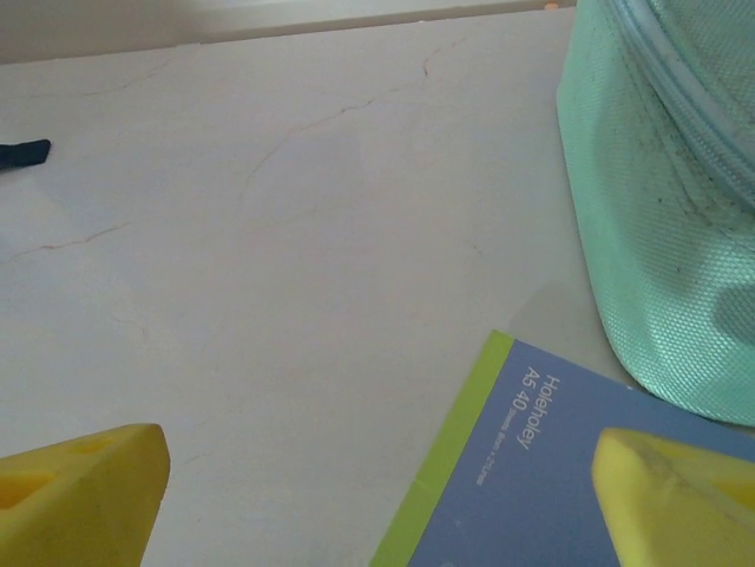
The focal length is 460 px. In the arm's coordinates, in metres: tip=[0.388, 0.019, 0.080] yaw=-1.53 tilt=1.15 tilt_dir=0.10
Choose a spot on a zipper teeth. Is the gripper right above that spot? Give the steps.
Zipper teeth: at (709, 130)
Going straight down, the gripper lands at: (403, 523)
Error right in the image ≈ 0.084 m
Error up in the image ≈ 0.070 m
Image right, in the arm's axes = (cos(yaw), sin(yaw)) = (cos(-1.53), sin(-1.53)) = (0.041, -0.999)
Image up, in the arm's axes = (-sin(yaw), cos(yaw)) = (0.999, 0.041)
Move = error right × image right + error up × image up = 0.084 × (0.041, -0.999) + 0.070 × (0.999, 0.041) = (0.073, -0.081) m
Goal = tip + move = (0.388, 0.019) + (0.073, -0.081) = (0.461, -0.062) m
Length of the move = √(0.073² + (-0.081)²) = 0.109 m
Lined up (within 0.02 m)? 0.109 ≥ 0.02, so no
